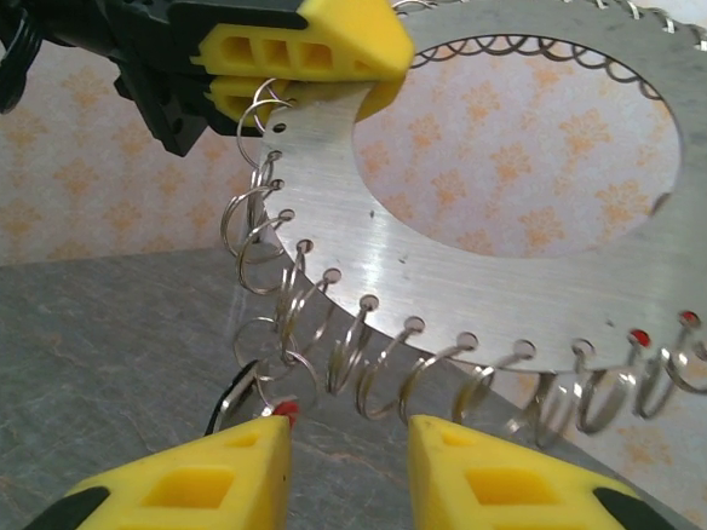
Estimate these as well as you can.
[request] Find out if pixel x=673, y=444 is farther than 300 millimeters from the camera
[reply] Yes.
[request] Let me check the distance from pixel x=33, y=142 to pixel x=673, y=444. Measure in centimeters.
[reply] That's roughly 86.2 centimeters.
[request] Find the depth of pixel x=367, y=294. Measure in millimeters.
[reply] Depth: 109 millimeters.
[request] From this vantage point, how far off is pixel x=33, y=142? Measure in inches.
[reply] About 23.8 inches.
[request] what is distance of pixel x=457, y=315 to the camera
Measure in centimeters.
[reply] I'd estimate 10.4 centimeters.
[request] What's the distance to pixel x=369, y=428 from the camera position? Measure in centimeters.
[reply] Close to 50.0 centimeters.
